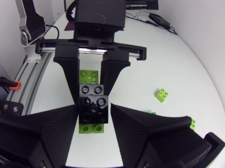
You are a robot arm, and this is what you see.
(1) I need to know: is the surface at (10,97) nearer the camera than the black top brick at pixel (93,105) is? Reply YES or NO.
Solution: NO.
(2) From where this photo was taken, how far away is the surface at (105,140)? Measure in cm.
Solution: 22.2
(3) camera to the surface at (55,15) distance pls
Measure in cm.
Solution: 199.0
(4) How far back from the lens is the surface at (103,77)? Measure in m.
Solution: 0.151
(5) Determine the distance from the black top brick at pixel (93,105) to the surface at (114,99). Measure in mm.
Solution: 179
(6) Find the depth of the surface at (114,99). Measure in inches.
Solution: 11.4
